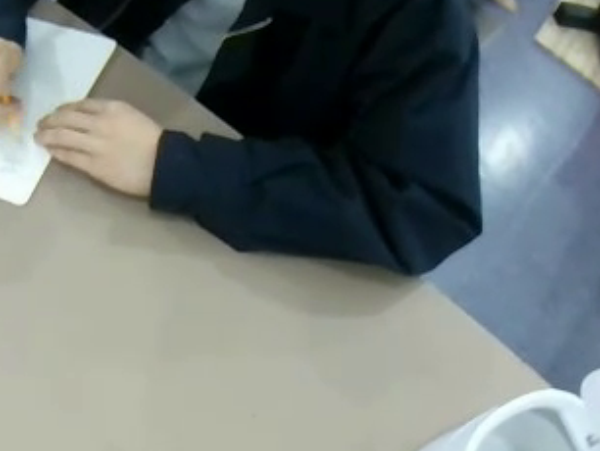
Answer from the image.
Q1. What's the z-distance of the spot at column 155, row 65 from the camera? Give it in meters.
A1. 0.878 meters.

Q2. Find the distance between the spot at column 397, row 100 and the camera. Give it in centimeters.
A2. 61.7 centimeters.

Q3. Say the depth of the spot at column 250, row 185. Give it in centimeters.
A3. 60.8 centimeters.

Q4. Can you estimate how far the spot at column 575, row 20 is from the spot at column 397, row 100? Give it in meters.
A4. 1.902 meters.

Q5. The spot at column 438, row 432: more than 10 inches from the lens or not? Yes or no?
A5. Yes.

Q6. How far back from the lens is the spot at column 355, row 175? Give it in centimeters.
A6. 62.4 centimeters.

